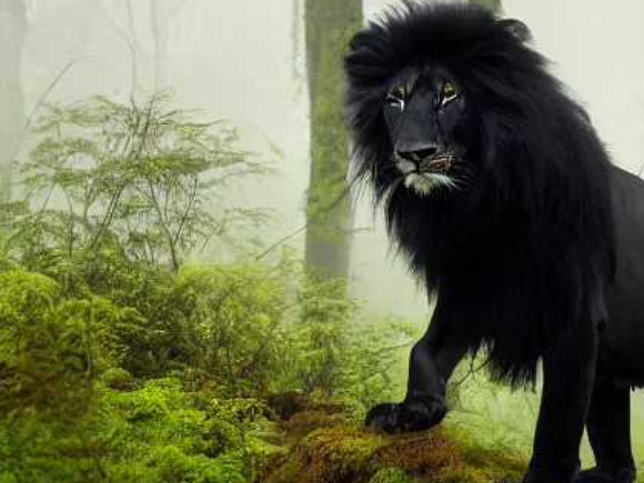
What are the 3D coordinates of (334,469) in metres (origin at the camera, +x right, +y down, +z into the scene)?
(0.04, 0.83, 2.54)

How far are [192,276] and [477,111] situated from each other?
1.86 meters

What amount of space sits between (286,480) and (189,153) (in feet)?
10.0

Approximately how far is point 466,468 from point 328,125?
5.06 metres

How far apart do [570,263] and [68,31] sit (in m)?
49.7

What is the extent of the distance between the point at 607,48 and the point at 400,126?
254 feet

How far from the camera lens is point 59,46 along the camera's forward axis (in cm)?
4742

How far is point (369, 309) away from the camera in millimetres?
19975

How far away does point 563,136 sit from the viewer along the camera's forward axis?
9.14 ft

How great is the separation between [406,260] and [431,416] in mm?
656

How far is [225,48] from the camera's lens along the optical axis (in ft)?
209

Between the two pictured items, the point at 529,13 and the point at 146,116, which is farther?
the point at 529,13

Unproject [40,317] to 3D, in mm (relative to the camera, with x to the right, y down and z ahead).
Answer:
(-758, 205, 1869)

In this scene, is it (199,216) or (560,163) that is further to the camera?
(199,216)

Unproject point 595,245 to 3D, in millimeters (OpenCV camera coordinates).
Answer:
(1048, 18, 2799)

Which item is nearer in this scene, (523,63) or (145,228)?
(523,63)

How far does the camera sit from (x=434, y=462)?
2.65 metres

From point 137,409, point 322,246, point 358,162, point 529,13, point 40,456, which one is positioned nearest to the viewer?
point 40,456

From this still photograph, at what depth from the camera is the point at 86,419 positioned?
5.41ft

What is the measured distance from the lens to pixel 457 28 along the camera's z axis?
108 inches

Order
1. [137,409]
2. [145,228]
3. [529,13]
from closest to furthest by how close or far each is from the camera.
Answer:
[137,409], [145,228], [529,13]

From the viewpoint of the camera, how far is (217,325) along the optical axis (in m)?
3.75

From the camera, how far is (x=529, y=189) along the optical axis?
104 inches
